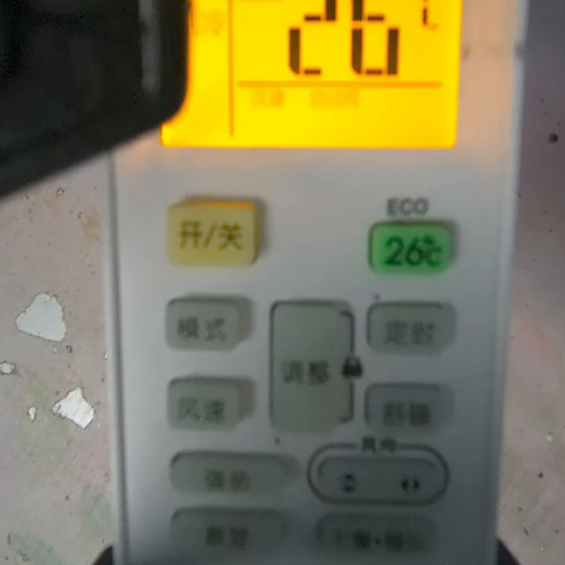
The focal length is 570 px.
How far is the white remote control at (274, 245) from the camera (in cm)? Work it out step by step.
True size ≈ 5.2 cm
Edge pixels: (108, 245), (512, 245)
Apparent size = 512 - 108 = 404 px
Distance from the camera = focal length × true size / apparent size = 570 × 5.2 / 404 = 7.3 cm
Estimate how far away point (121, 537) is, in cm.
7.7
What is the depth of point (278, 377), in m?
0.075
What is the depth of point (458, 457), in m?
0.075
